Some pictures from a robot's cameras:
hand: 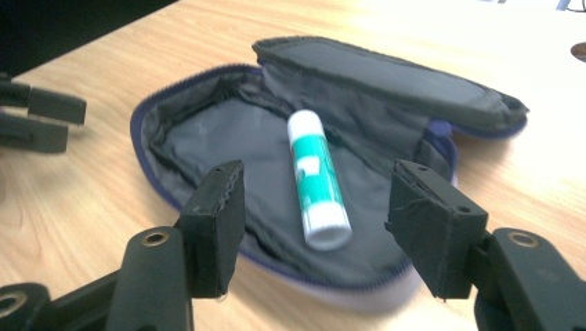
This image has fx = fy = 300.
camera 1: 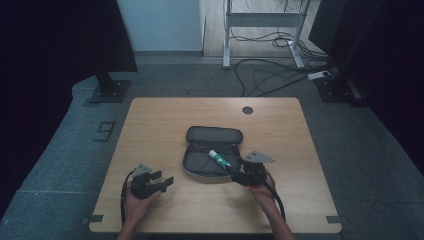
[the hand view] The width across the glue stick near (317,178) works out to twenty-four millimetres.
